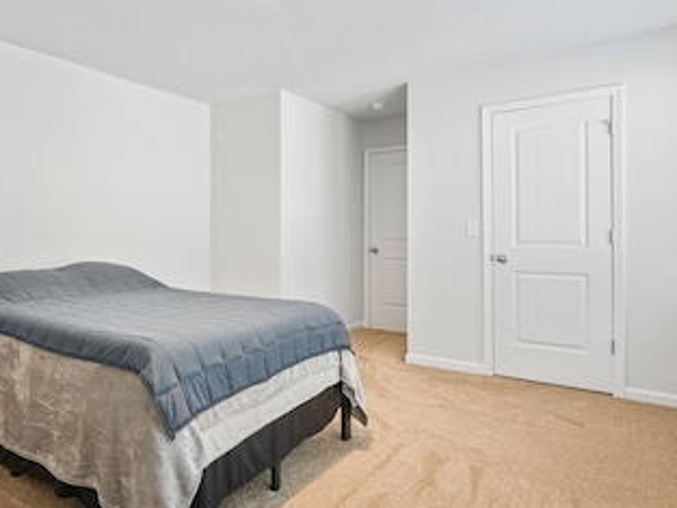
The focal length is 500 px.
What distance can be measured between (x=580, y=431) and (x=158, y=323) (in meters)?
2.47

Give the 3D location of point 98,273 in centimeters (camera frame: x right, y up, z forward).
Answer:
(-174, -14, 329)

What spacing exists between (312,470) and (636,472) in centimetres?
150

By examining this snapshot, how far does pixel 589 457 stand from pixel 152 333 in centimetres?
228

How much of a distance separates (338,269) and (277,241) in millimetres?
1152

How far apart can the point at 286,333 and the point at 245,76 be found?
2.62m

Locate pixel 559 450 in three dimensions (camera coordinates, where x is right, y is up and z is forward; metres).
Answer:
(1.03, -0.99, 2.99)

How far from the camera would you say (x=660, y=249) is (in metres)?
3.90

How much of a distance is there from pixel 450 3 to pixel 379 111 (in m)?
2.54

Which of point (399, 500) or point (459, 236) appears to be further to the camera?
point (459, 236)

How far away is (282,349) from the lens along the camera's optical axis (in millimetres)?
2281

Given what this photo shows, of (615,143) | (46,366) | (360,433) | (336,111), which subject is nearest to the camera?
(46,366)

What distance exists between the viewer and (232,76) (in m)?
4.07

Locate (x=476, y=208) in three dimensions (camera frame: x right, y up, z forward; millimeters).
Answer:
(982, 373, 4345)

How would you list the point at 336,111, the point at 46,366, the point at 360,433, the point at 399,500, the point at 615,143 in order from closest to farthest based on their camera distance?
the point at 46,366
the point at 399,500
the point at 360,433
the point at 615,143
the point at 336,111

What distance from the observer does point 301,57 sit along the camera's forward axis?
3750mm

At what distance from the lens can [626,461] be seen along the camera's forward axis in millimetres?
2936

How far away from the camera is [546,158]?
413 cm

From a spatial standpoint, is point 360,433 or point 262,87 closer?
point 360,433

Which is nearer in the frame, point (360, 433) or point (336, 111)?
point (360, 433)

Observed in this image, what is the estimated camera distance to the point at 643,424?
3505 mm

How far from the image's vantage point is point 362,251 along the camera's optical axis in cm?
612

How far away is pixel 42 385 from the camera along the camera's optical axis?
6.20 feet
